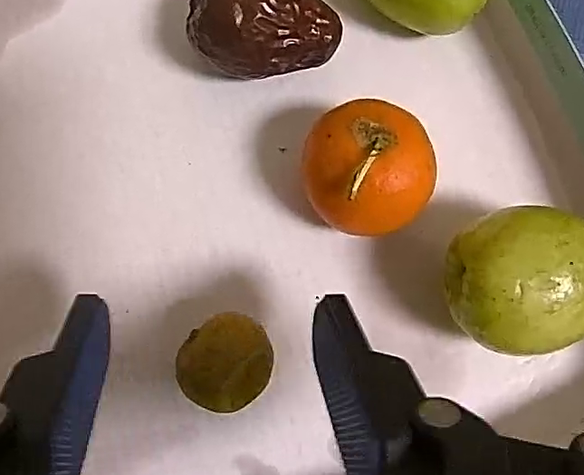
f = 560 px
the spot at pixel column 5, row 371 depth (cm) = 14.6
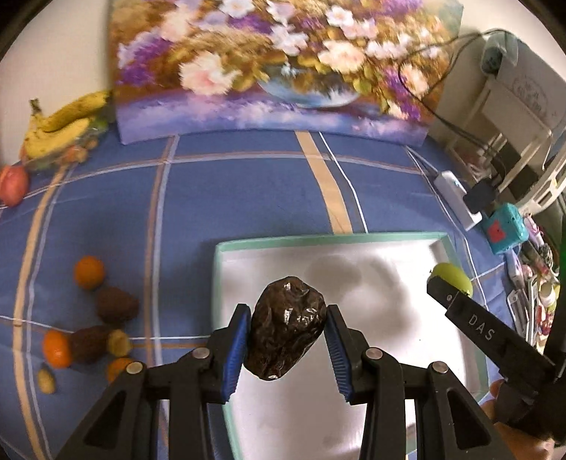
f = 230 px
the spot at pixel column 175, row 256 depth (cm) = 21.3
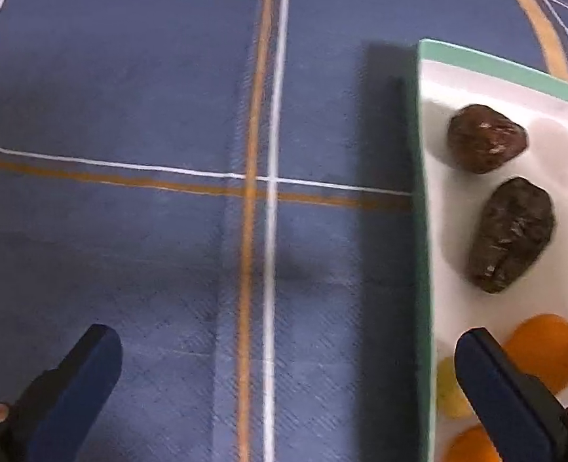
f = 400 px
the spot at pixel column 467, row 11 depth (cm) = 23.3
